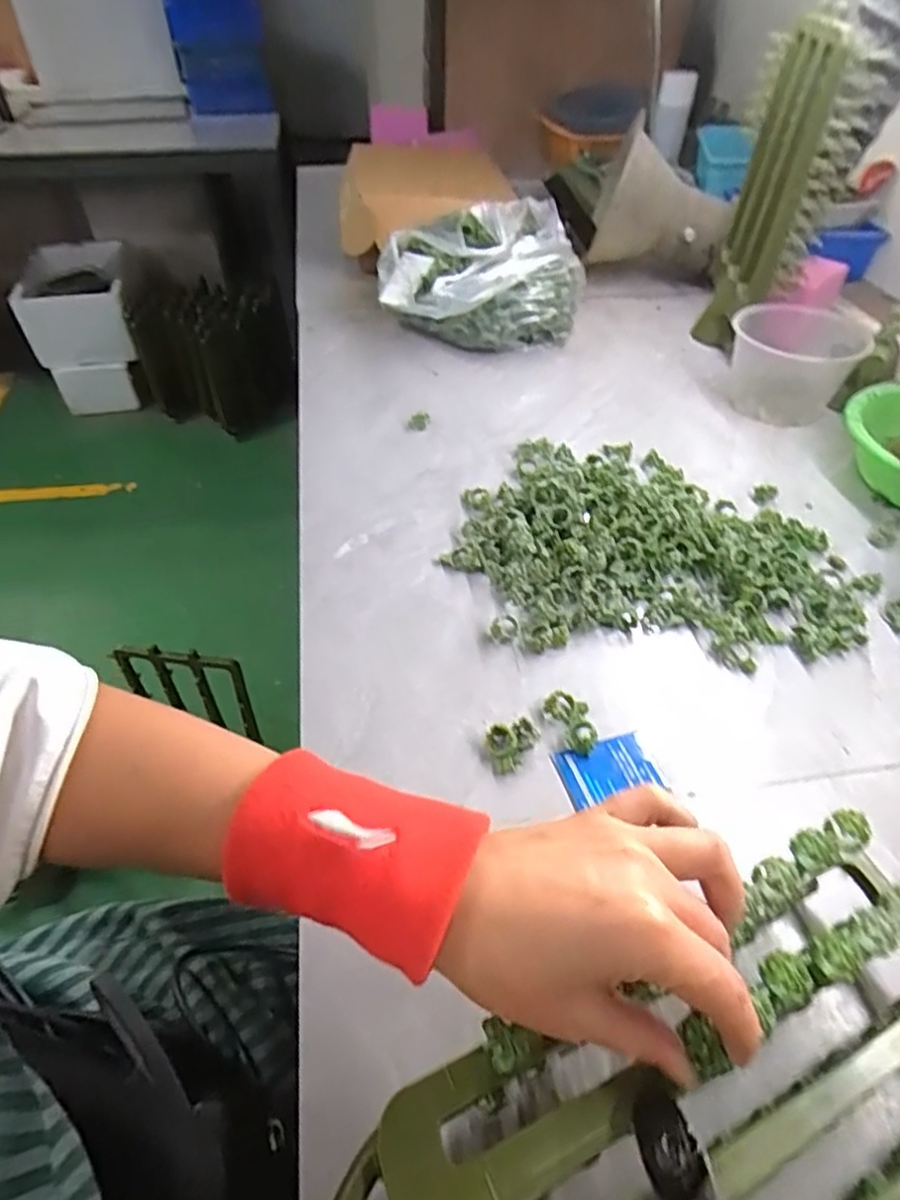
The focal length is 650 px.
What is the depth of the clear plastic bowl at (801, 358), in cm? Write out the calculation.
Edge pixels: (732, 348), (872, 348)
True size ≈ 15.9 cm
Size in pixels = 872 - 732 = 140 px
Distance from the camera = focal length * true size / size in pixels = 650 * 15.9 / 140 = 73.8 cm
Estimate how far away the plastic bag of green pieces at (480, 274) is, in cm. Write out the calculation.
Edge pixels: (378, 275), (585, 275)
True size ≈ 27.5 cm
Size in pixels = 585 - 378 = 207 px
Distance from the camera = focal length * true size / size in pixels = 650 * 27.5 / 207 = 86.4 cm
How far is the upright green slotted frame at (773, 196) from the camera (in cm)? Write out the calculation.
Edge pixels: (825, 2), (728, 353)
True size ≈ 43.8 cm
Size in pixels = sqrt((825 - 728)^2 + (353 - 2)^2) = 364 px
Distance from the camera = focal length * true size / size in pixels = 650 * 43.8 / 364 = 78.2 cm
